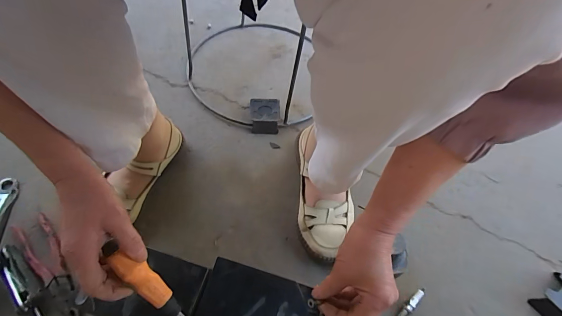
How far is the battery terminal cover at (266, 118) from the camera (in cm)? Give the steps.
Edge pixels: (264, 98), (264, 134)
True size ≈ 7.4 cm
Size in the image = 134 − 98 = 36 px
Focal length ≈ 310 px
Depth = focal length × true size / size in the image = 310 × 7.4 / 36 = 63.7 cm
